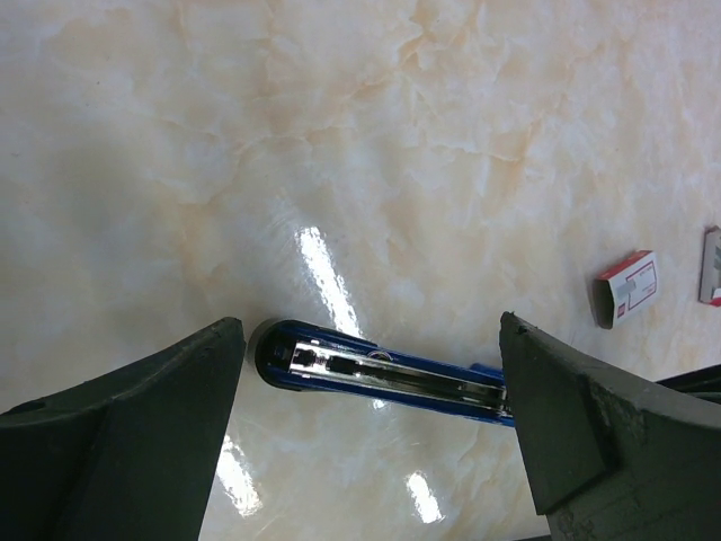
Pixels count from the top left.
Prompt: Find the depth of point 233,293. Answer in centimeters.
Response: 18.9 centimeters

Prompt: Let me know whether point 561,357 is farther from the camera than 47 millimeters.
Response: Yep

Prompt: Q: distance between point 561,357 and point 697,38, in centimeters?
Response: 46.3 centimeters

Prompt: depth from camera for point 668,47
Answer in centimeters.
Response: 37.6 centimeters

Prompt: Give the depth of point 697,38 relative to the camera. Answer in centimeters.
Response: 40.3 centimeters

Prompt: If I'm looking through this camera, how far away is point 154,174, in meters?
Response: 0.172 meters

